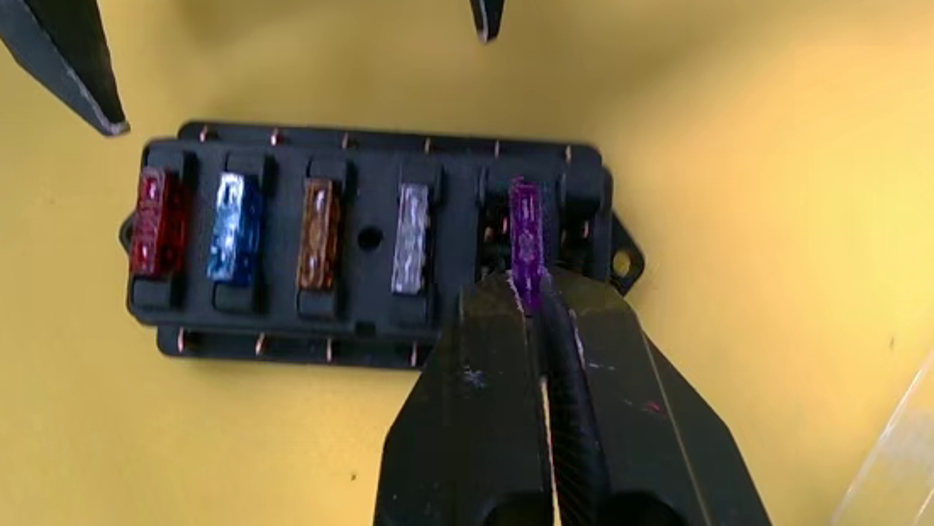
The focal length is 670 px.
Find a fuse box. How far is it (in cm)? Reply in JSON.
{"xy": [328, 245], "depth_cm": 12.7}
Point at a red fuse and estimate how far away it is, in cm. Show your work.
Location: (158, 240)
Opposite edges: (156, 277), (162, 169)
Span in the image = √((162 - 156)² + (277 - 169)²) = 108 px
Actual span ≈ 2.1 cm
Depth = focal length · actual span / span in the image = 670 · 2.1 / 108 = 13.0 cm
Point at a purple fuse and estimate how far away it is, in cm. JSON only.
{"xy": [528, 228], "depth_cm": 11.0}
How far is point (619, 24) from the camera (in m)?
0.16
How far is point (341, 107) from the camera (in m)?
0.16
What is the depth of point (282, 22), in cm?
16.0
